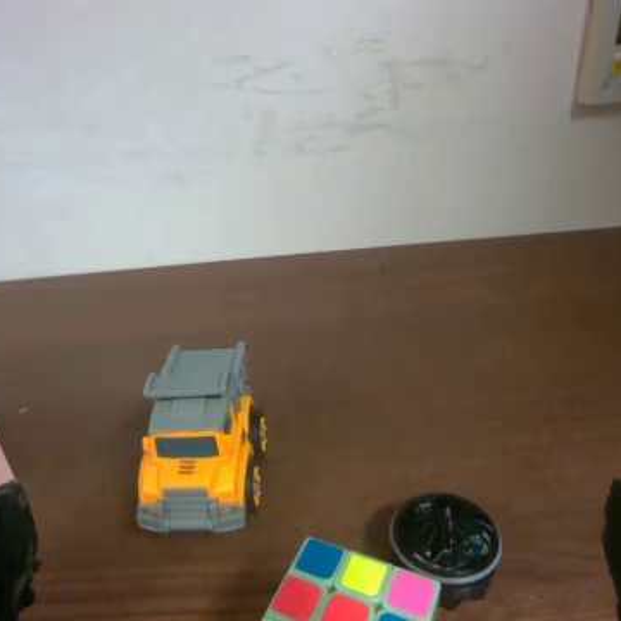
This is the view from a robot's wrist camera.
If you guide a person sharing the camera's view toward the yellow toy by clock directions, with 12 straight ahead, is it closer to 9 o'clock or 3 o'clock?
9 o'clock
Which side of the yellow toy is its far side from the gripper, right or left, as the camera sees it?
Left
